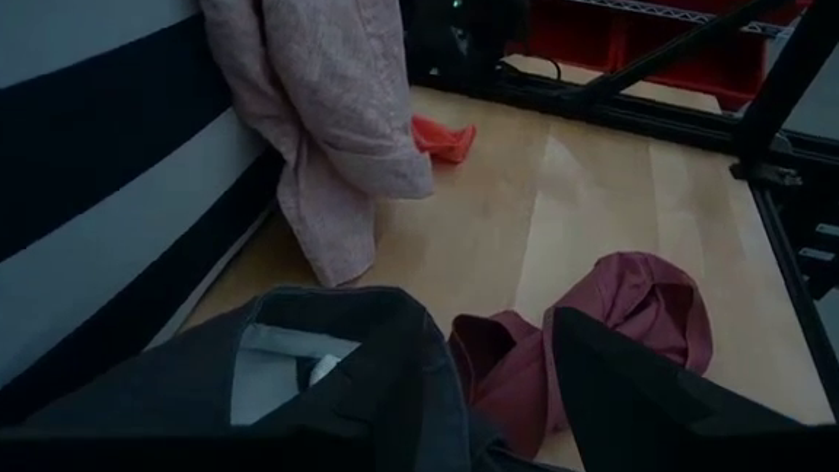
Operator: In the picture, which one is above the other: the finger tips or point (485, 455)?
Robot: The finger tips appear above point (485, 455) in the picture.
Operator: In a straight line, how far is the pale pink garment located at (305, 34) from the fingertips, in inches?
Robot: Close to 9.3 inches.
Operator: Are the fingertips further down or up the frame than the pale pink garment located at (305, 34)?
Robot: In the frame, the fingertips appear further down.
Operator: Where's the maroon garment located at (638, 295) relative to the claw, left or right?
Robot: I'm going with right.
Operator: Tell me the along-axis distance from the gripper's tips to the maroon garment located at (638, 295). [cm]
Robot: Approximately 21.7 centimetres.
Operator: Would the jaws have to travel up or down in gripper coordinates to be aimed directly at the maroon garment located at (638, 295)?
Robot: The gripper should go down.
